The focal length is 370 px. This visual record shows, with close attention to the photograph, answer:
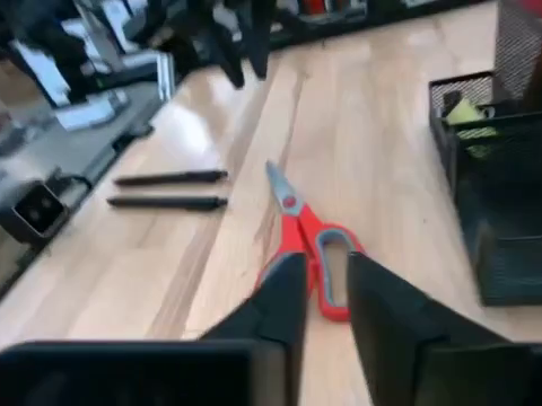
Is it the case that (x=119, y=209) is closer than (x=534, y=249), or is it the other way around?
(x=534, y=249)

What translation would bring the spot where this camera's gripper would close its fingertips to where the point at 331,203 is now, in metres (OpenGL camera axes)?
(0.032, 0.018, -0.182)

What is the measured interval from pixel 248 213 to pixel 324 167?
0.080 m

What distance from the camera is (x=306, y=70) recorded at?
509 mm

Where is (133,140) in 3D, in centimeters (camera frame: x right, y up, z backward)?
(-18.1, 8.3, -49.5)

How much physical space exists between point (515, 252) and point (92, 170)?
0.447m

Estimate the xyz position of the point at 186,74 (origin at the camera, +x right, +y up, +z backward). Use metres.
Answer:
(-0.147, 0.226, -0.653)

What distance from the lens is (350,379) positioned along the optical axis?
18.6 centimetres

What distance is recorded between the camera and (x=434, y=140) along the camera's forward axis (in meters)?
0.311

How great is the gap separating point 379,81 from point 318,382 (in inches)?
13.68

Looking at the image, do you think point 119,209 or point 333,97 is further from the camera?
point 333,97

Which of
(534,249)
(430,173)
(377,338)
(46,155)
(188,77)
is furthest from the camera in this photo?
(46,155)

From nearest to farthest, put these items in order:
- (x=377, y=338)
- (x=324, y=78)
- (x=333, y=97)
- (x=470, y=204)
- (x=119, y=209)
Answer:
(x=377, y=338), (x=470, y=204), (x=119, y=209), (x=333, y=97), (x=324, y=78)

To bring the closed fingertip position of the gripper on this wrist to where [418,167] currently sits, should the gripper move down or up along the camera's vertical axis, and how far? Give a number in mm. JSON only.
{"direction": "up", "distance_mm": 48}

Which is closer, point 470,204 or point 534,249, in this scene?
point 534,249

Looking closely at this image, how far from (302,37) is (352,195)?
0.409 meters

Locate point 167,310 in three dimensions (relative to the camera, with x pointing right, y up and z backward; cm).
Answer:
(-7.1, -7.4, -25.6)

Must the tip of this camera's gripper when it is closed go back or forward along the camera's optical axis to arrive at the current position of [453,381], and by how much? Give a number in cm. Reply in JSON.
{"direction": "back", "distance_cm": 6.2}

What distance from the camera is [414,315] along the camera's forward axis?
0.212 feet

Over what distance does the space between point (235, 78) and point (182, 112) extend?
0.782 ft

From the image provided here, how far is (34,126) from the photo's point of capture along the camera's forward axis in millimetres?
3284

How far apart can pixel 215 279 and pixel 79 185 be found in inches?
9.84

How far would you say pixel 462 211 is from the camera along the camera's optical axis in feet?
0.796

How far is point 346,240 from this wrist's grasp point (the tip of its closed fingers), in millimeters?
149

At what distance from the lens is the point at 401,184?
0.285m

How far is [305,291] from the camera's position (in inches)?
3.26

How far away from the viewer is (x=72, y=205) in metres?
0.400
